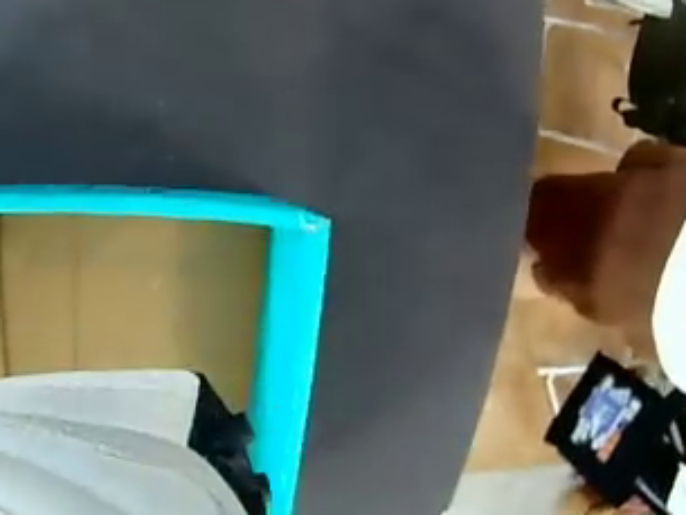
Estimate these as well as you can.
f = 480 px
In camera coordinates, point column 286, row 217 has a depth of 23 centimetres.
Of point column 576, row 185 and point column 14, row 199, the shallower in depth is point column 14, row 199.
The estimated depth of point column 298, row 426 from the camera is 25 centimetres.
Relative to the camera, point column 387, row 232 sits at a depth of 39 centimetres.
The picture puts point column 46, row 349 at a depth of 32 centimetres.
